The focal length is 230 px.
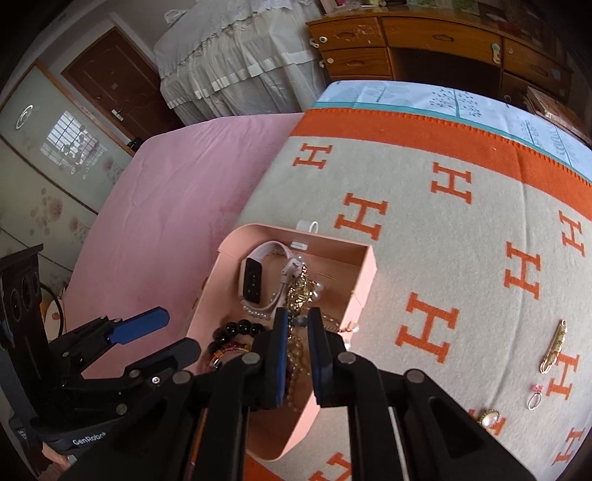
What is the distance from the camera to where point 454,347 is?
134 millimetres

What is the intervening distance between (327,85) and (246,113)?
1.809 feet

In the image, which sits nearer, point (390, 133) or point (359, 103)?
point (390, 133)

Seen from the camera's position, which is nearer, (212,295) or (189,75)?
(212,295)

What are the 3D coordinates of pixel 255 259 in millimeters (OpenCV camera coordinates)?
(-41, 4, 222)

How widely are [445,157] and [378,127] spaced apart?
0.326 ft

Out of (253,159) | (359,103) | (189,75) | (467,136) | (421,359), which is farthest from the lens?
(189,75)

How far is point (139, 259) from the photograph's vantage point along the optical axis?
0.596 metres

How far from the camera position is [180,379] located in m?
0.063

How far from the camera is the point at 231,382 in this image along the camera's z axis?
65mm

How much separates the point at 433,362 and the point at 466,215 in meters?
0.134

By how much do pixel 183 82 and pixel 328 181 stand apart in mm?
1791

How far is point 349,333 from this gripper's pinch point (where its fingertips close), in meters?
0.052

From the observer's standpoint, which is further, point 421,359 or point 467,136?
point 467,136

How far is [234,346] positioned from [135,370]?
113 mm

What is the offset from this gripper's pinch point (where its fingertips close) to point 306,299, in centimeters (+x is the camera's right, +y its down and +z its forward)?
(0.6, -0.1, 5.2)

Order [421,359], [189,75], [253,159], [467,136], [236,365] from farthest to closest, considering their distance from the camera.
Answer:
1. [189,75]
2. [253,159]
3. [467,136]
4. [421,359]
5. [236,365]

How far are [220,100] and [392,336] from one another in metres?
1.642

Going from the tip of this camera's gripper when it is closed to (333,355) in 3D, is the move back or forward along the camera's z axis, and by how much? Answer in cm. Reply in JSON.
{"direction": "back", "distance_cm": 4.9}

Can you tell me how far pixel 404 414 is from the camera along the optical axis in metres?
0.054

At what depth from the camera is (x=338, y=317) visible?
0.178 m

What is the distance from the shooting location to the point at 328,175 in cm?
24.9

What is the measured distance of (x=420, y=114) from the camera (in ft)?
0.771

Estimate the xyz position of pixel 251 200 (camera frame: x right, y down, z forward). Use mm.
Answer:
(-58, -70, 282)

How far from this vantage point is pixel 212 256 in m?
0.455

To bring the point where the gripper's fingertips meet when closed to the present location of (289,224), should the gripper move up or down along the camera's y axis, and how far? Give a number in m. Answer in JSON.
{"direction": "up", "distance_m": 0.069}

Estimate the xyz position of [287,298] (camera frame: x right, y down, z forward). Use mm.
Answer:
(-8, 36, 188)
